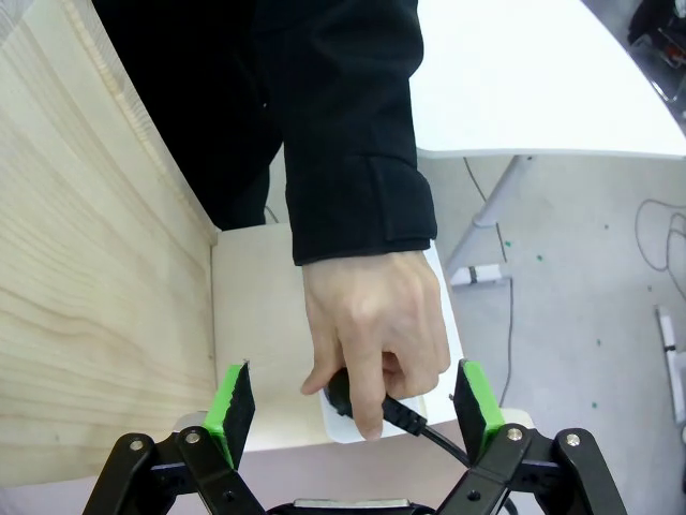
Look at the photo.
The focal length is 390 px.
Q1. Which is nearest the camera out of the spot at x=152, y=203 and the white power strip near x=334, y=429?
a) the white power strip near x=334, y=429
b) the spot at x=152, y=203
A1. b) the spot at x=152, y=203

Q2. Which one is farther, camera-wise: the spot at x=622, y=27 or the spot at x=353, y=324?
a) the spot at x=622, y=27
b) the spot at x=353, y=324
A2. a) the spot at x=622, y=27

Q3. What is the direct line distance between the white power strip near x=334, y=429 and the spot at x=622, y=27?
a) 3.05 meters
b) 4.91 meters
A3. a) 3.05 meters

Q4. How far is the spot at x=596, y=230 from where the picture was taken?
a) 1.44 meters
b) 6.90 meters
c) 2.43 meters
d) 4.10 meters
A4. a) 1.44 meters

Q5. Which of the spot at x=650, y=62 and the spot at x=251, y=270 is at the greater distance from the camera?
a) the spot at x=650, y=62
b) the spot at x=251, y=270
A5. a) the spot at x=650, y=62

